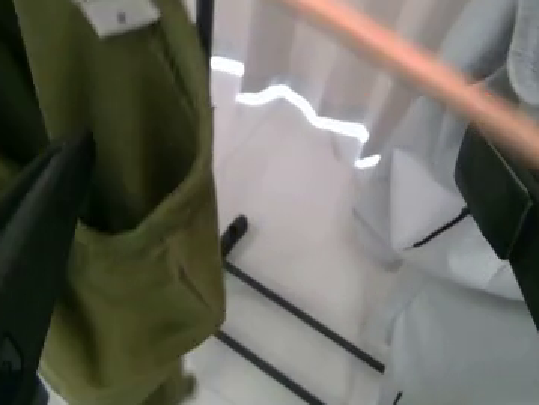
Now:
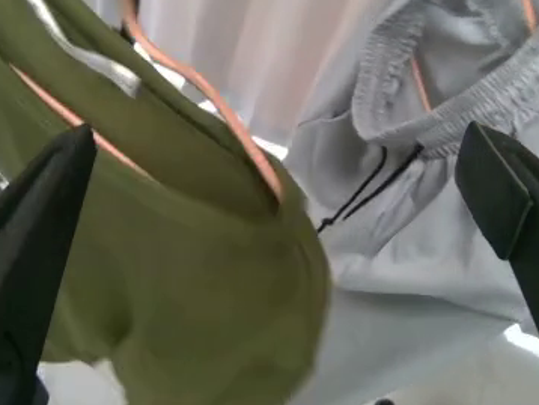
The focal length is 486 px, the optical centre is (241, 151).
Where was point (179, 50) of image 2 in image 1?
[237, 34]
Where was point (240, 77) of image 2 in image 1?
[306, 54]
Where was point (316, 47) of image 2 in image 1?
[392, 9]
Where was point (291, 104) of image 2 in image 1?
[367, 76]
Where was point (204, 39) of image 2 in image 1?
[262, 19]
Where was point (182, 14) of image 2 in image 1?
out of view
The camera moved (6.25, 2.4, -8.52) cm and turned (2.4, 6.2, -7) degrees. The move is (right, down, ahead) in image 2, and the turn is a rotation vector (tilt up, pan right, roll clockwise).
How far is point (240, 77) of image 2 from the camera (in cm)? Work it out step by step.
Match in image 1: (306, 54)
Lens distortion: small
Without the rotation = (306, 54) rotated by (-2.4, -6.2, 7) degrees = (263, 81)
Disparity in x = 263 - 240 = 23 px
Pixels from centre = 263 - 241 = 22 px
Depth = (focal length · move right - pixels from centre · move ahead) / disparity = (486 · 6.25 - 22 · (-8.52)) / 23 = (3037.5 - (-187.44)) / 23 = 3224.94 / 23 = 140.2 cm
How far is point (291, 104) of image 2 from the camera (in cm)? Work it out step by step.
Match in image 1: (367, 76)
Lens distortion: small
Without the rotation = (367, 76) rotated by (-2.4, -6.2, 7) degrees = (319, 110)
Disparity in x = 319 - 291 = 28 px
Pixels from centre = 319 - 241 = 78 px
Depth = (focal length · move right - pixels from centre · move ahead) / disparity = (486 · 6.25 - 78 · (-8.52)) / 28 = (3037.5 - (-664.56)) / 28 = 3702.06 / 28 = 132.2 cm
